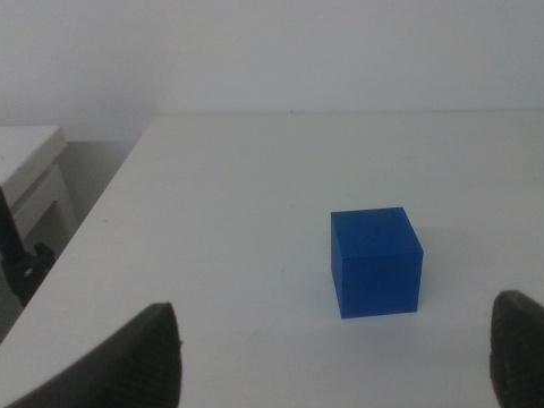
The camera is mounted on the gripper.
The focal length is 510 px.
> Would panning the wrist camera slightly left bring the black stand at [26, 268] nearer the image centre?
Yes.
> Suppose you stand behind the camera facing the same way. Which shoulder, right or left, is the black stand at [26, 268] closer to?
Left.
